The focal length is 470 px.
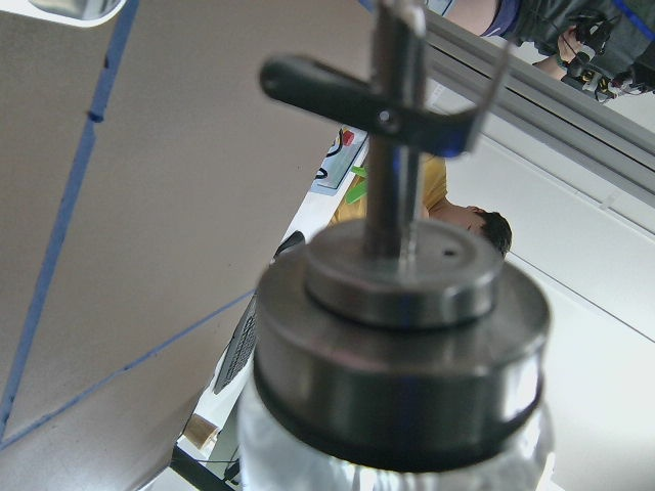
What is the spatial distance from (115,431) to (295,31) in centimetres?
47.2

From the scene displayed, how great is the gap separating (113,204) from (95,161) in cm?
4.2

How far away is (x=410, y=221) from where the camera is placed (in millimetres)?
183

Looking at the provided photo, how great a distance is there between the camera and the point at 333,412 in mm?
169

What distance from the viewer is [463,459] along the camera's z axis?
173mm

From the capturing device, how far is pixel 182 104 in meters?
0.299

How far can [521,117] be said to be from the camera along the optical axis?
508 millimetres

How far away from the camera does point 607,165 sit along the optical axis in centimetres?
48.8

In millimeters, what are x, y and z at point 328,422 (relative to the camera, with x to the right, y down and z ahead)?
(0, 65, 172)

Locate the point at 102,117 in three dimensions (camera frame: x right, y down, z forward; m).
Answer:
(-0.117, -0.066, 0.246)

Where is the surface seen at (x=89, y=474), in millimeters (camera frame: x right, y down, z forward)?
(-279, 269, 550)

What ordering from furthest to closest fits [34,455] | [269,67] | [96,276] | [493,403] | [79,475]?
[79,475], [34,455], [96,276], [493,403], [269,67]

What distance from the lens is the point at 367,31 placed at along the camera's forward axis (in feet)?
1.631

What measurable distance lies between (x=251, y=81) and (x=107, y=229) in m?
0.149

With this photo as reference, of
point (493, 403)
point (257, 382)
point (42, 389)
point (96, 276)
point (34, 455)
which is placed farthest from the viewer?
point (34, 455)

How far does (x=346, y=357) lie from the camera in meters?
0.162

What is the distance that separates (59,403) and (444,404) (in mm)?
353

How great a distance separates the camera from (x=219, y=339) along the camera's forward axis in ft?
2.308

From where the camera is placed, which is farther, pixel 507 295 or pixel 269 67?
pixel 507 295

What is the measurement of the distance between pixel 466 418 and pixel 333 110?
0.117 metres

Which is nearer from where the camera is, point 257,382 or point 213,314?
point 257,382

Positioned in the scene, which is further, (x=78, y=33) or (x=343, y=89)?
(x=78, y=33)

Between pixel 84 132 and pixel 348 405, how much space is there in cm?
19.1
